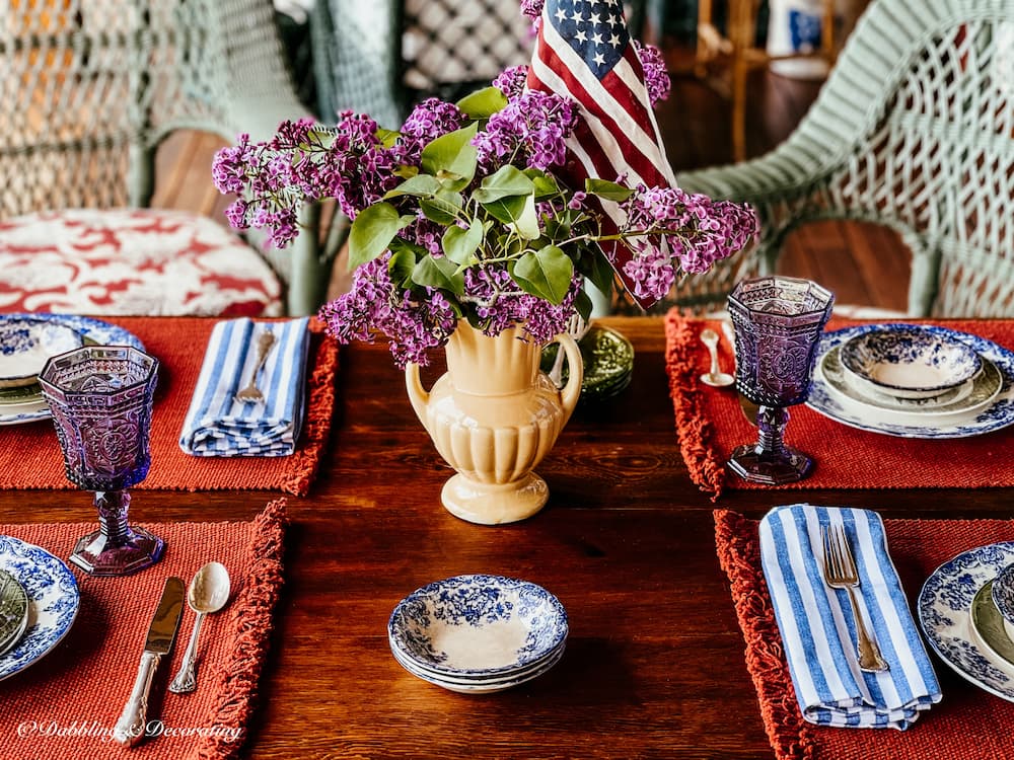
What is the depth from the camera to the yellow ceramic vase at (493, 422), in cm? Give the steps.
Opposite edges: (465, 319), (466, 522)
Actual size across the view ≈ 18.1 cm
Apparent size = √((466 - 465)² + (522 - 319)²) = 203 px
Focal length ≈ 1180 px
Distance = focal length · actual size / apparent size = 1180 · 18.1 / 203 = 105.2 cm
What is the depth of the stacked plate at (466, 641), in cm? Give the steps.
Opposite edges: (387, 633), (568, 633)
Actual size across the view ≈ 14.0 cm
Apparent size = 568 - 387 = 181 px
Distance = focal length · actual size / apparent size = 1180 · 14.0 / 181 = 91.3 cm
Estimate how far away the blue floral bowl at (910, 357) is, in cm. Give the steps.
Opposite edges: (840, 349), (978, 374)
Actual size across the view ≈ 15.7 cm
Apparent size = √((978 - 840)² + (374 - 349)²) = 140 px
Distance = focal length · actual size / apparent size = 1180 · 15.7 / 140 = 132.3 cm
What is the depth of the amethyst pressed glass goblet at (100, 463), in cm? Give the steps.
Opposite edges: (99, 346), (103, 575)
Actual size across the view ≈ 19.5 cm
Apparent size = √((103 - 99)² + (575 - 346)²) = 229 px
Distance = focal length · actual size / apparent size = 1180 · 19.5 / 229 = 100.5 cm
